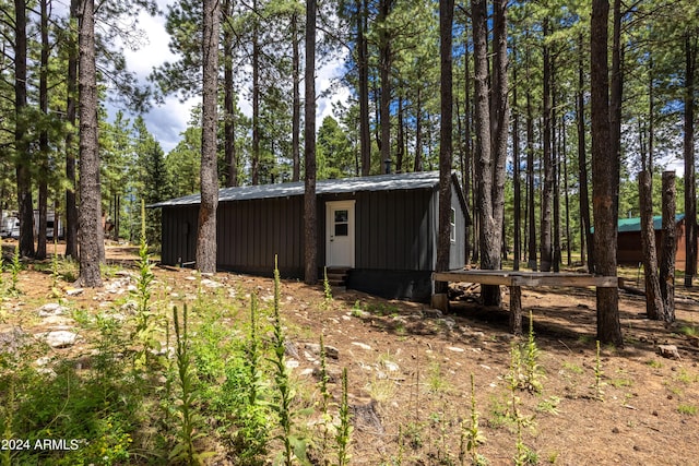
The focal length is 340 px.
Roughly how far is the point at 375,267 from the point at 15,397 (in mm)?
8363

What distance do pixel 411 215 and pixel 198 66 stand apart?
10.3 m

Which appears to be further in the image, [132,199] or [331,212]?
[132,199]

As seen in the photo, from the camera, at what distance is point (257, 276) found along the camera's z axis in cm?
1133

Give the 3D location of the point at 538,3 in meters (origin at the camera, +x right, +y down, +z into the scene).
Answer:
(6.59, -7.97, 11.93)

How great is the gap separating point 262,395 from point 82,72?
22.9 ft

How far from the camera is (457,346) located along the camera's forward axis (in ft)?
19.3

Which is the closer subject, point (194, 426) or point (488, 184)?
point (194, 426)

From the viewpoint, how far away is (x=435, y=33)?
1714cm

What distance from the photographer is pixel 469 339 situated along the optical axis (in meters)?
6.31

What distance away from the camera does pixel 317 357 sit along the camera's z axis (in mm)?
4332

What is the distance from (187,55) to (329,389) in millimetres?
14099

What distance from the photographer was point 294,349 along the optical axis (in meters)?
4.27

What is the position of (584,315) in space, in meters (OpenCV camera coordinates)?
(5.95, 2.10, 8.68)

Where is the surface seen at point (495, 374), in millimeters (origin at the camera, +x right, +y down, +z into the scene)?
(2009, 1956, 4727)

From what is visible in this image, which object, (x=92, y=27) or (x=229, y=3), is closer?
(x=92, y=27)

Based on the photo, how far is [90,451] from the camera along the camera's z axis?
2.01m

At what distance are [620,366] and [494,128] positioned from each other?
6.99m

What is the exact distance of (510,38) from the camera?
56.2ft

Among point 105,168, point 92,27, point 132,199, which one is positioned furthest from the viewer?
point 132,199

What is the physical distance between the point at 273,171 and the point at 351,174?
780 centimetres

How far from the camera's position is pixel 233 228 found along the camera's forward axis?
12.4m

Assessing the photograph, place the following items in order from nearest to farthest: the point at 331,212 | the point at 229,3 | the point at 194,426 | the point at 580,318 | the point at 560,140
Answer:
the point at 194,426
the point at 580,318
the point at 331,212
the point at 229,3
the point at 560,140
